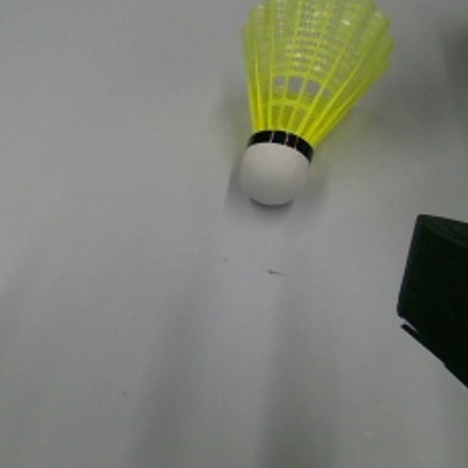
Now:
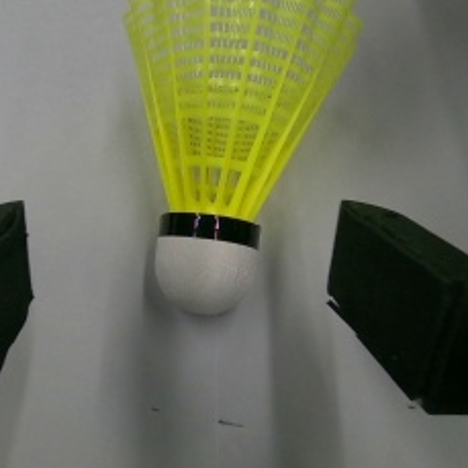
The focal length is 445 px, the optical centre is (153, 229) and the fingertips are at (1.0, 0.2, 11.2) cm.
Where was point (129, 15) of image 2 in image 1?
[247, 26]
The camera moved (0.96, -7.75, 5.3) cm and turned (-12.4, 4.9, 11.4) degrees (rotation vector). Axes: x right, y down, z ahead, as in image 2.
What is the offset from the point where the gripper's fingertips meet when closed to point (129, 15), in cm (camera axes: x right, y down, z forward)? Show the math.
Same point in image 1: (247, 26)
Lens distortion: small
Corrected for the turn = (247, 26) rotated by (12.4, -4.9, -11.4) degrees = (161, -115)
Parallax in y = -115 − 15 = -130 px
Pixels from centre = -115 − 229 = -344 px
Depth = (focal length × move down − pixels from centre × move ahead) / parallax = (445 × (-7.75) − (-344) × 5.3) / (-130) = (-3448.75 − (-1823.2)) / (-130) = -1625.55 / (-130) = 12.5 cm
Right of the camera = (x − centre x) × depth / focal length = (129 − 153) × 12.5 / 445 = -0.7 cm
Down from the camera = (y − centre y) × depth / focal length = (15 − 229) × 12.5 / 445 = -6.0 cm
Offset = (right, down, depth) − fingertips = (-0.7, -6.0, 12.5) − (1.0, 0.2, 11.2) = (-1.7, -6.2, 1.3) cm
Between the fingers? no
